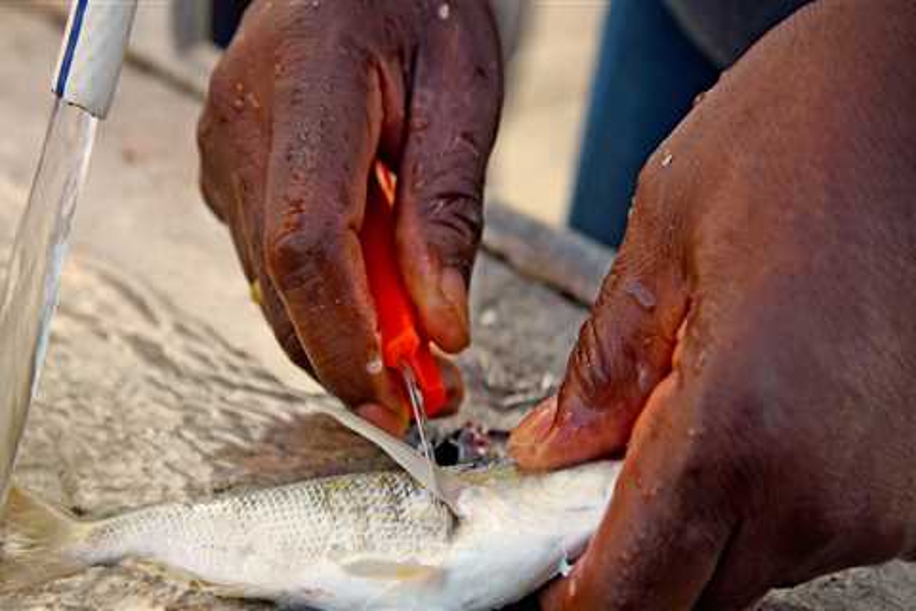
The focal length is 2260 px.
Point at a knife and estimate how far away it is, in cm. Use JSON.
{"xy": [399, 316], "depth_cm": 57.1}
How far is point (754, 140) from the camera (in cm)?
47.1
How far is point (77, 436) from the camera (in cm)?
59.6
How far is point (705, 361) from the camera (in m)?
0.46
